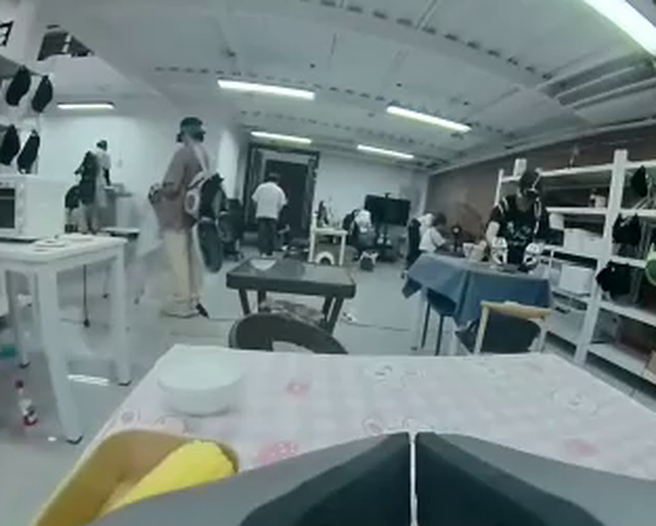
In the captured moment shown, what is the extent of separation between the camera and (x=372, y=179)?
584.1 cm

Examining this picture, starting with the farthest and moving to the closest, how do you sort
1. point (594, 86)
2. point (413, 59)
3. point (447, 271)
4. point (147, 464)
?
1. point (413, 59)
2. point (594, 86)
3. point (447, 271)
4. point (147, 464)

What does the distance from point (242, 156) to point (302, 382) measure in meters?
6.392

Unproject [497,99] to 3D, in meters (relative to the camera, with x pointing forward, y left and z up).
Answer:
(3.873, -2.300, 2.412)

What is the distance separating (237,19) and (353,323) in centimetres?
353.4

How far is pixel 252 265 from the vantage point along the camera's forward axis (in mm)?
1903

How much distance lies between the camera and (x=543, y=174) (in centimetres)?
325.7

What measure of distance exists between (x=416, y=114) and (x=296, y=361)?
15.648 feet

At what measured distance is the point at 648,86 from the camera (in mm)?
1855

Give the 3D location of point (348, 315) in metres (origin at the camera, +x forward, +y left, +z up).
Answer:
(3.413, -0.215, -0.563)

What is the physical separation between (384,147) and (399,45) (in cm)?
271.8

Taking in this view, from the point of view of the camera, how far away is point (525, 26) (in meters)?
2.204

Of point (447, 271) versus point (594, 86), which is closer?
point (447, 271)

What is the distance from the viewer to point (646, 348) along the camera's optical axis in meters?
2.061

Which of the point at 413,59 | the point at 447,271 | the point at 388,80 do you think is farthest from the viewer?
the point at 388,80

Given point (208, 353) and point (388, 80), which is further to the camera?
point (388, 80)

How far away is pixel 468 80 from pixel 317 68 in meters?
2.066

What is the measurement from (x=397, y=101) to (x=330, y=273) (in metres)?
4.173

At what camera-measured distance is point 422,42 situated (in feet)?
9.332

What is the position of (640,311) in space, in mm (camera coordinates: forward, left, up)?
(1978, -2767, -409)

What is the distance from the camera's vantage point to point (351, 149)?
18.883 ft

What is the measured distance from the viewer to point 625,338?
2.353 meters

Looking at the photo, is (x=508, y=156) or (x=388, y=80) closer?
(x=388, y=80)
